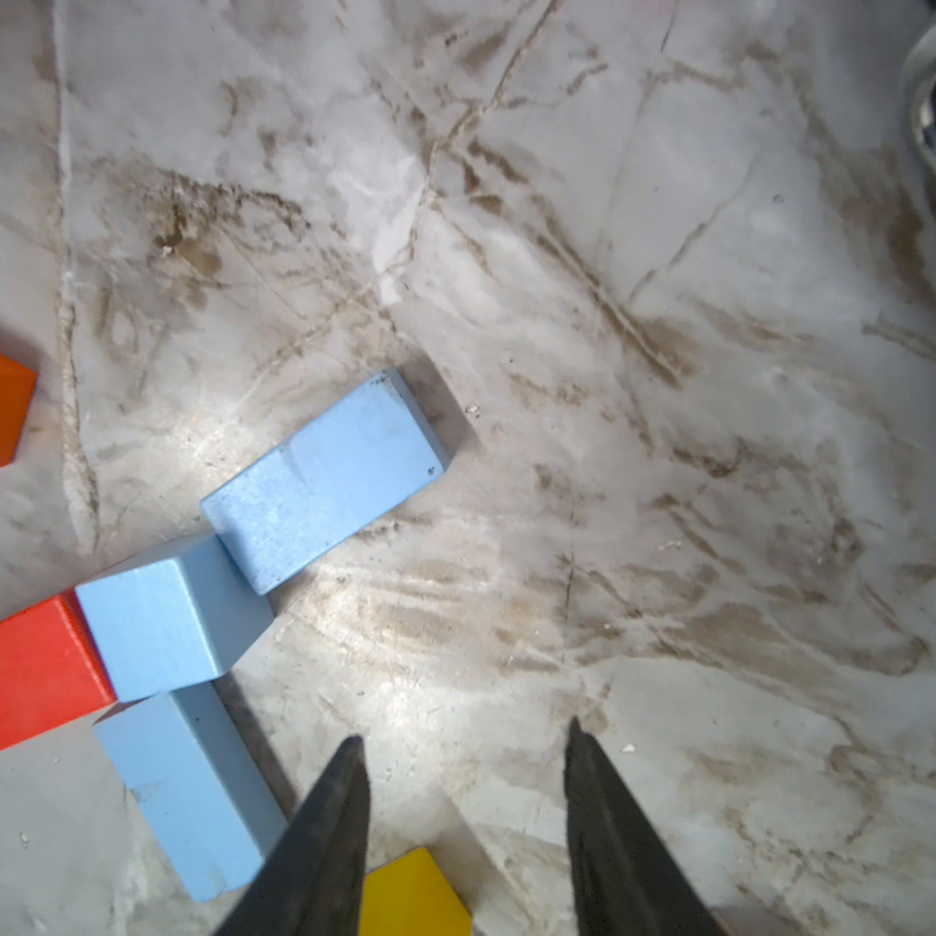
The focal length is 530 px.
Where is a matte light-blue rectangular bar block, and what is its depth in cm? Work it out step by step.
Position in the image: (368, 453)
Edge pixels: (229, 551), (423, 414)
Apparent size = √((423 − 229)² + (551 − 414)²) = 237 px
Real size ≈ 6.2 cm
Distance = focal length × real size / apparent size = 530 × 6.2 / 237 = 13.9 cm
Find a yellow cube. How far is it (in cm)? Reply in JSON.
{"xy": [410, 902], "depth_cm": 15.1}
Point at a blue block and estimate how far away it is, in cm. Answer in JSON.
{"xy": [176, 615], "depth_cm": 12.6}
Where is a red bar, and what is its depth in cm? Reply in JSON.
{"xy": [15, 680], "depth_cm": 13.2}
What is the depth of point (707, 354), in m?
0.14
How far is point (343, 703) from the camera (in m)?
0.16
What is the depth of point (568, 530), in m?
0.15
